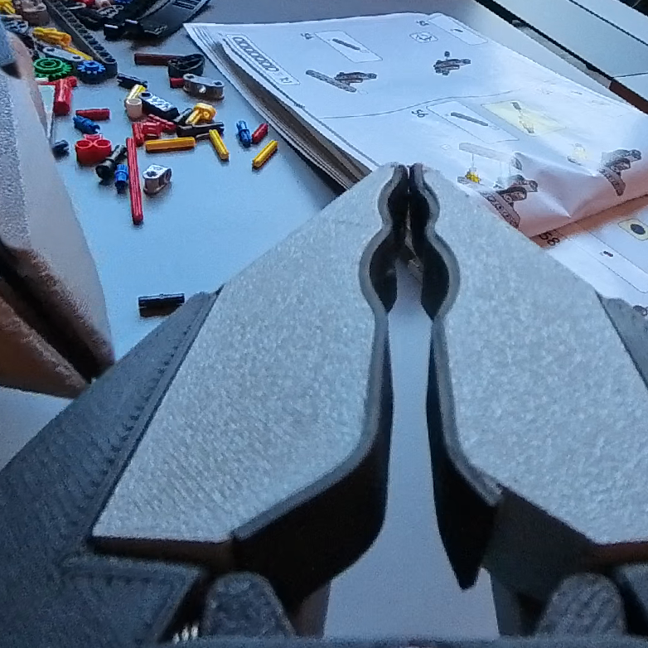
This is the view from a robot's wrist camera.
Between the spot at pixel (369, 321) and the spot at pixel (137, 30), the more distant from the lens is the spot at pixel (137, 30).
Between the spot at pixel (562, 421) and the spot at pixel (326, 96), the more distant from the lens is the spot at pixel (326, 96).
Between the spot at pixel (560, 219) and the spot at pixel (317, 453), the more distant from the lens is the spot at pixel (560, 219).
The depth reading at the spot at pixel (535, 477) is 7.1 centimetres.
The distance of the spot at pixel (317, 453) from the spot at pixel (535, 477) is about 2.3 centimetres.
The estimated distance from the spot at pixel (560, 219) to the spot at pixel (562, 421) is 25.1 centimetres.
